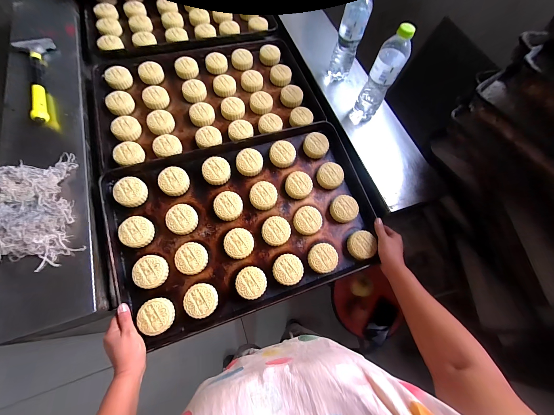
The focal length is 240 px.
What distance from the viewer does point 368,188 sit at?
60.2 cm

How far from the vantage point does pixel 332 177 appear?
1.985 ft

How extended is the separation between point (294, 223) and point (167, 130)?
0.42 m

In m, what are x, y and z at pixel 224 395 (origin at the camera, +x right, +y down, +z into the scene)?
(-0.057, 0.202, 0.257)

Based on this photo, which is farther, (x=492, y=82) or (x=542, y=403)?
(x=542, y=403)

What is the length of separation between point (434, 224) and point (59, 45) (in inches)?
49.97

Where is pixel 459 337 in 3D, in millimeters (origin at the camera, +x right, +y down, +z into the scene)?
(278, 199, 365)

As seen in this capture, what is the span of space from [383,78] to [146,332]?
29.03 inches

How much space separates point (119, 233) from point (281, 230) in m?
0.35

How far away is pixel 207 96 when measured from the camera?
28.35 inches

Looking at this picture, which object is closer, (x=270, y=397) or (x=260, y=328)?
(x=270, y=397)

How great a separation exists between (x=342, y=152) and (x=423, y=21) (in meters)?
0.92

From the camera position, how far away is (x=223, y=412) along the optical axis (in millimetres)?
238

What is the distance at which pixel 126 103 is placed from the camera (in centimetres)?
65.5

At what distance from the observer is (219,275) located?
53.3 centimetres

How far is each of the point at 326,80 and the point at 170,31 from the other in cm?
51.4

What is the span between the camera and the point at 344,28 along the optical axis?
60.9cm

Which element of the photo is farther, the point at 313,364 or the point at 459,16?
the point at 459,16

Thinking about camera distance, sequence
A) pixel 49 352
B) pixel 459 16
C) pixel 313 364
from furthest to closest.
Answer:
pixel 49 352, pixel 459 16, pixel 313 364

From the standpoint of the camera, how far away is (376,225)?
0.57 metres

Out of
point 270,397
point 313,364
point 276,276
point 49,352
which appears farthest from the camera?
point 49,352

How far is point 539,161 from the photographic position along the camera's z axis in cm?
49.3

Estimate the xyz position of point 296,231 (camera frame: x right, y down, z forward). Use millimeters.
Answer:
(48, 58, 584)
